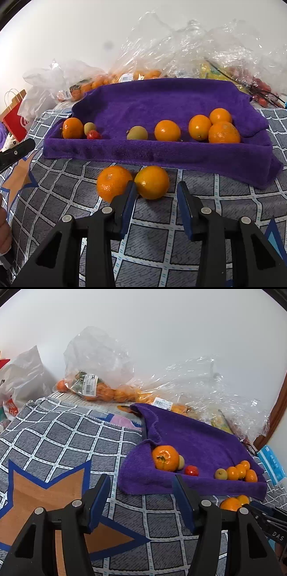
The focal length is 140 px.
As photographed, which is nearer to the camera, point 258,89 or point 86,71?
point 258,89

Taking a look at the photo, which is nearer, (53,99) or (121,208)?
(121,208)

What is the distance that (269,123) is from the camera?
168 millimetres

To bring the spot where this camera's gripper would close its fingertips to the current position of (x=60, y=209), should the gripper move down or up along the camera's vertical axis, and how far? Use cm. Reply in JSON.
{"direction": "down", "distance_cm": 3.8}

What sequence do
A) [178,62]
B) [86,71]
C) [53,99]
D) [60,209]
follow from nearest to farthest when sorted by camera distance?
[60,209], [178,62], [86,71], [53,99]

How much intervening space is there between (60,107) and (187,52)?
44.5cm

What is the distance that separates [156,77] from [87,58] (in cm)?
31.0

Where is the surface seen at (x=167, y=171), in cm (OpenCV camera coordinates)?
(2.7, 3.1, 15.0)

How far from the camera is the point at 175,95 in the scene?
0.897ft

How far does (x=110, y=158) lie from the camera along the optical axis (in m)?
0.17

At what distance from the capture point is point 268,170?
0.320 ft

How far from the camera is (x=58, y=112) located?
14.01 inches

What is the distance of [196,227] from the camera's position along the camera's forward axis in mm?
62

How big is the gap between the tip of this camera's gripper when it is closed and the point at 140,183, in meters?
0.02

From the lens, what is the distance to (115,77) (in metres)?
0.40

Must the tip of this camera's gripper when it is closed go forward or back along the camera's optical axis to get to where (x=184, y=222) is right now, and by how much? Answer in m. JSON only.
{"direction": "back", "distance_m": 0.052}

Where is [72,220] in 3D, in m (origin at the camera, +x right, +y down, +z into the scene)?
(-0.044, 0.044, 0.063)

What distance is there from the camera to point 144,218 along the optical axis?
118 mm

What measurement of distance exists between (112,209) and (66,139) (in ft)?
0.49

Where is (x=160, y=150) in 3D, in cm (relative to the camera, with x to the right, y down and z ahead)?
(1.7, 0.7, 13.9)

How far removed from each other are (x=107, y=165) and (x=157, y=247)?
115 millimetres

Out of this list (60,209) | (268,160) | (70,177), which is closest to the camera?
(268,160)

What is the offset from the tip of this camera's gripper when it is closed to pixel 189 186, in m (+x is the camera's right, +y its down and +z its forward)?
(0.035, 0.003, 0.007)

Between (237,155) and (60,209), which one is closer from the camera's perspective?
(237,155)

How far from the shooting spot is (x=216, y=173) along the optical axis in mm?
133

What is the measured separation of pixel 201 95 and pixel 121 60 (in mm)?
264

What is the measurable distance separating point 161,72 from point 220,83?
0.17 m
